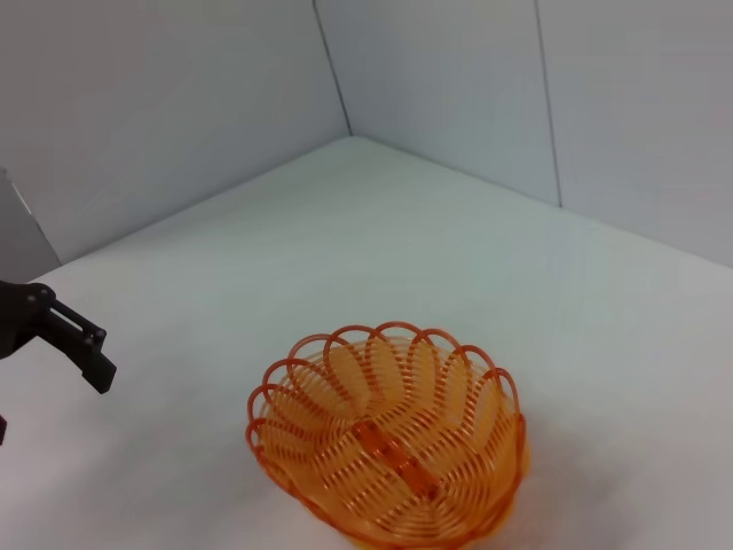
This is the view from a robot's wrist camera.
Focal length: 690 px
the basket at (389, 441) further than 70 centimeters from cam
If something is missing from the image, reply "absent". No.
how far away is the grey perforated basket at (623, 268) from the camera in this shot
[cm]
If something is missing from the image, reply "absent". absent
